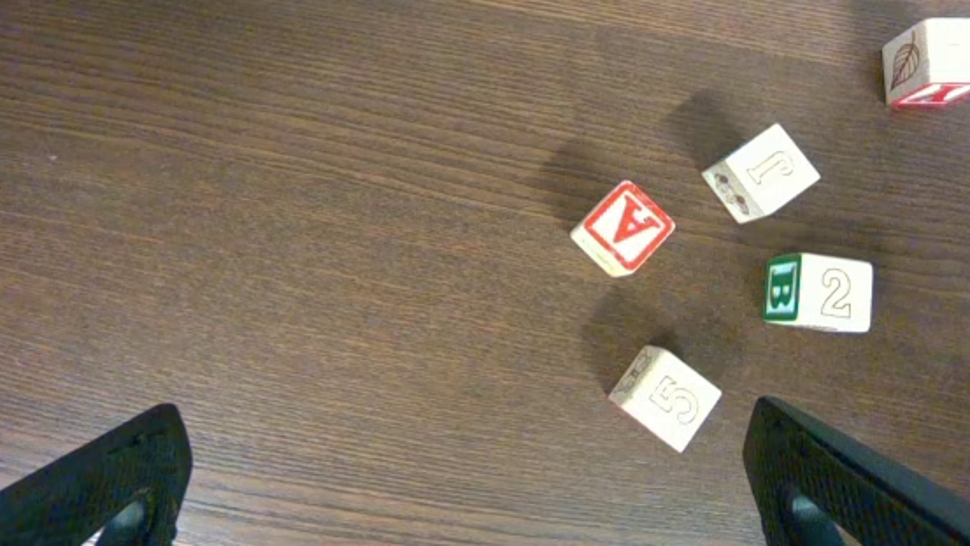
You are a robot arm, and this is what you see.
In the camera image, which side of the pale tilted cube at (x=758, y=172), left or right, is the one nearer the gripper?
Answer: Left.
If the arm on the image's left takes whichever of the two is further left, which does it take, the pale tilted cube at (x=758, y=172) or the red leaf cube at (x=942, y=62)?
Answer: The pale tilted cube.
